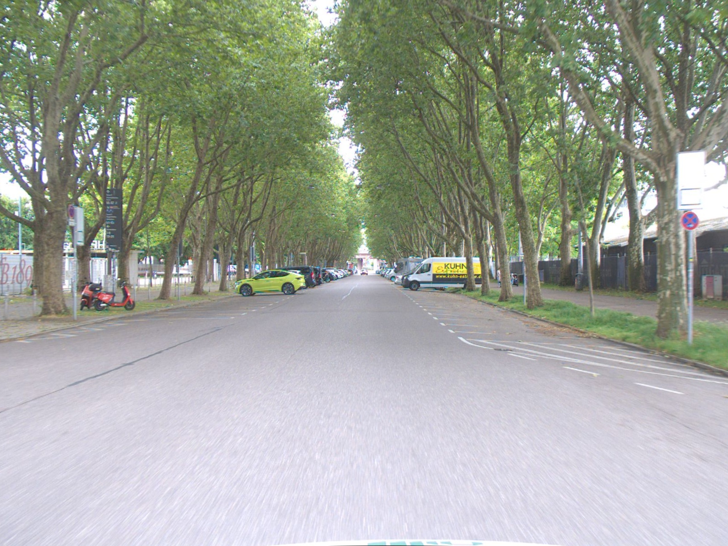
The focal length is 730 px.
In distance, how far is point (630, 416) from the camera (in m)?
8.09

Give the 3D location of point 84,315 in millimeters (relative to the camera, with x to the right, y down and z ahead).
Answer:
(-10772, 1543, 28759)

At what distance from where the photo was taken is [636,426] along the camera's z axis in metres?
7.58

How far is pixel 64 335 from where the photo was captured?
67.2 feet

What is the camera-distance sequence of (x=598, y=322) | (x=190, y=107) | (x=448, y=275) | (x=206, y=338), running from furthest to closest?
(x=448, y=275) > (x=190, y=107) > (x=598, y=322) > (x=206, y=338)

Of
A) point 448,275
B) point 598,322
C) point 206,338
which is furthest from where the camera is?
point 448,275

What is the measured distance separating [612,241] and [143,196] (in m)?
36.4

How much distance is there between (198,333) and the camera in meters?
19.0

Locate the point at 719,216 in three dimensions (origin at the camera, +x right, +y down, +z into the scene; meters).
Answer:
(24.52, -3.70, 49.94)

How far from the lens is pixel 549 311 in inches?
1197

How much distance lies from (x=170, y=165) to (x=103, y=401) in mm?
52173

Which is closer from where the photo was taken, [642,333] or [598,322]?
[642,333]

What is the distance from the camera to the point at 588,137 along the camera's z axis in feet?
190

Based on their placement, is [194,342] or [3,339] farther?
[3,339]

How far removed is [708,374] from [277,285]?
3789 centimetres

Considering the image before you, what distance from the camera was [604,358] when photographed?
1456 cm

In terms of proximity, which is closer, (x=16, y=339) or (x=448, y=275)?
(x=16, y=339)

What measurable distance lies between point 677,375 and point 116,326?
16.8 m

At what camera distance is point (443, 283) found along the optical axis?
5815 centimetres

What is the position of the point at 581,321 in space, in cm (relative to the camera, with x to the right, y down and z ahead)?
(721, 155, 2418)

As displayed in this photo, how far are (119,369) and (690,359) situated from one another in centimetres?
1106

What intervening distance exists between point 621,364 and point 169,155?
160 ft

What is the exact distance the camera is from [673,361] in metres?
14.5
